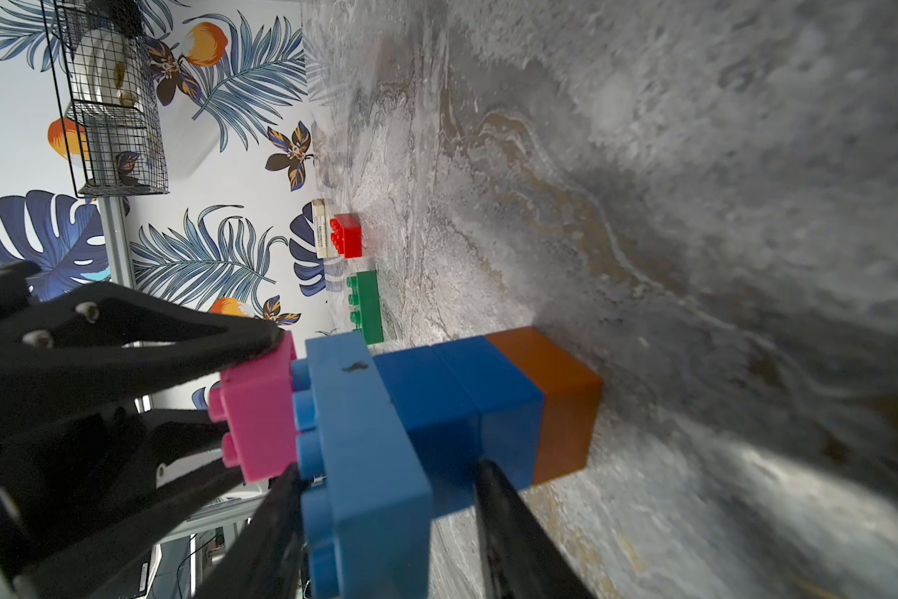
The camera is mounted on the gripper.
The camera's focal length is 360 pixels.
**Question:** Treating the picture as a map oriented with north at the top, which is further south: the red brick at (x=347, y=236) or the orange brick at (x=563, y=405)?
**Answer:** The orange brick

**Question:** If you slide a sheet of paper down over the printed photo from its top edge, which of the partly built spoon at (x=458, y=409) or the red brick at (x=347, y=236) gets hidden first?
**Answer:** The red brick

**Question:** If the image were flipped left-to-right, on which side of the red brick at (x=347, y=236) would the orange brick at (x=563, y=405) be, left or right?
**Answer:** Left

**Question:** Filling the blank in 'the red brick at (x=347, y=236) is to the ___ of the orange brick at (x=563, y=405)', which word makes it true, left or right?
**Answer:** Left

